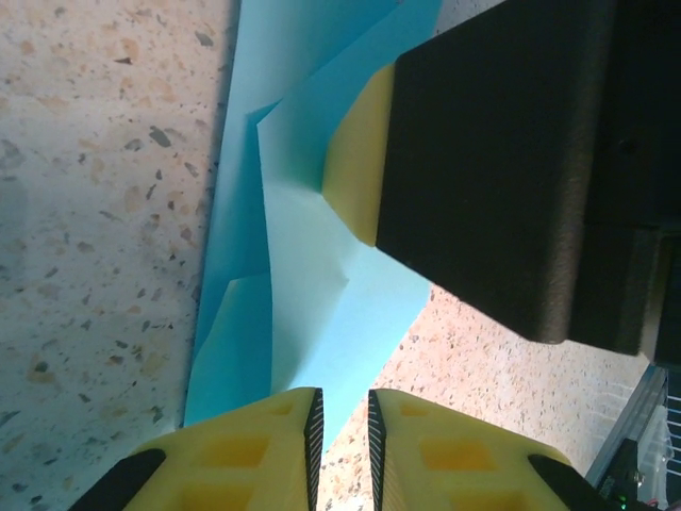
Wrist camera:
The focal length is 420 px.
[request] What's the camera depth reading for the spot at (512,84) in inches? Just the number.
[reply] 2.5
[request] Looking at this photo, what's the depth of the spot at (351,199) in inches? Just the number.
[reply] 3.6
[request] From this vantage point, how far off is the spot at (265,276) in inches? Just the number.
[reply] 4.3
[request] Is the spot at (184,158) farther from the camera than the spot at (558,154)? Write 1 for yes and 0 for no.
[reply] 1
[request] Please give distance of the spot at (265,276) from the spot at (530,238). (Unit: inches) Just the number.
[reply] 2.7
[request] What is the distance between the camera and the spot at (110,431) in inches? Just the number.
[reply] 3.3
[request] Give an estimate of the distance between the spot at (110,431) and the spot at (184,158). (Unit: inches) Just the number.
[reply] 2.4
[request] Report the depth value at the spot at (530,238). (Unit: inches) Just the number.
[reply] 2.5
